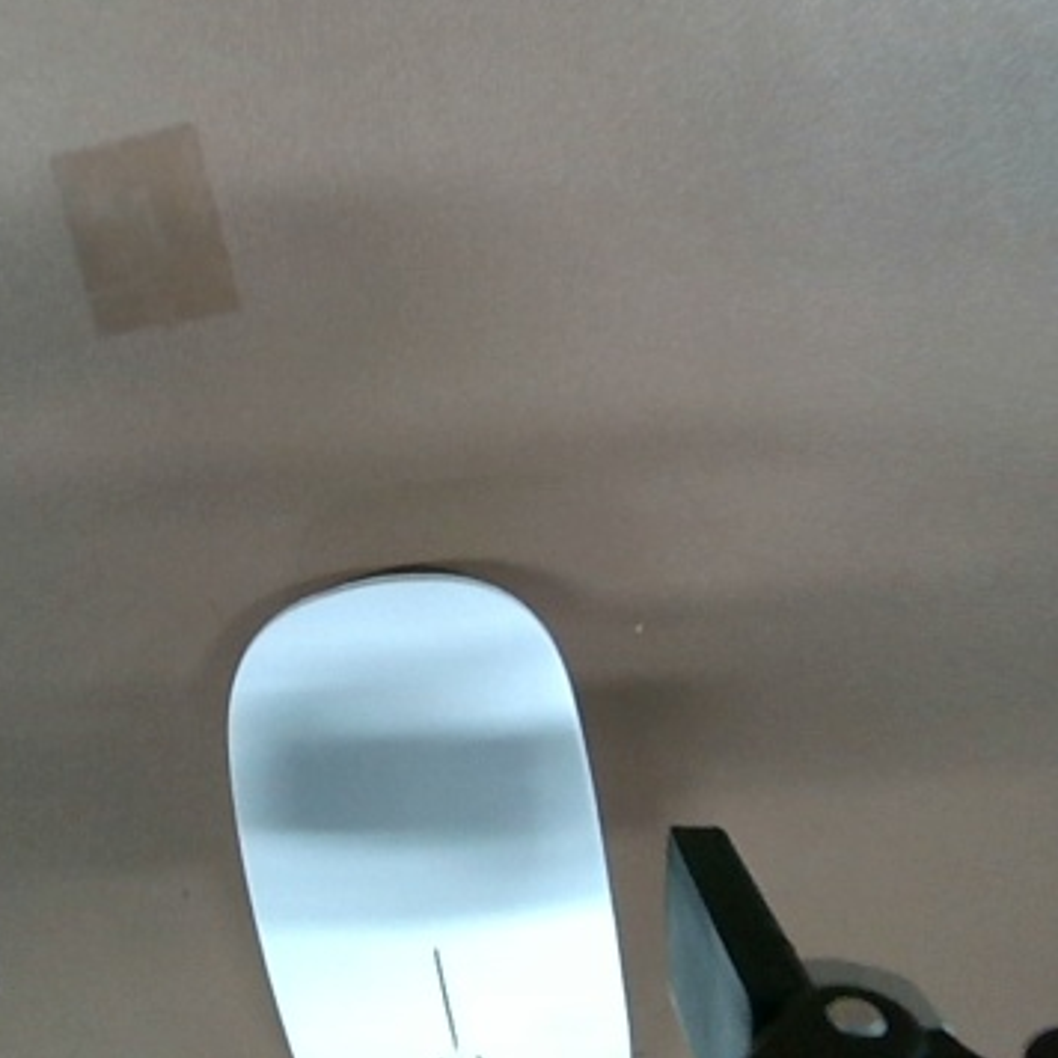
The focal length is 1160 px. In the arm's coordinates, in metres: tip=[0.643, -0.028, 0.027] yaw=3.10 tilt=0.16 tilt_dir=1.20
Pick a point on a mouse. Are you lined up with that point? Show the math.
Mouse: pixel (411, 780)
Going straight down, the gripper lands at: (347, 773)
Gap right in the image ~ 0.010 m
Gap up in the image ~ -0.001 m
Image right, in the arm's axes = (cos(yaw), sin(yaw)) = (cos(3.10), sin(3.10)) = (-0.999, 0.042)
Image up, in the arm's axes = (-sin(yaw), cos(yaw)) = (-0.042, -0.999)
Move = gap right * image right + gap up * image up = 0.010 * (-0.999, 0.042) + (-0.001) * (-0.042, -0.999) = (-0.010, 0.001) m
Goal = tip + move = (0.643, -0.028) + (-0.010, 0.001) = (0.633, -0.027) m
Length of the move = sqrt((-0.010)**2 + 0.001**2) = 0.010 m
Lined up (within 0.02 m)? 0.010 < 0.02, so yes
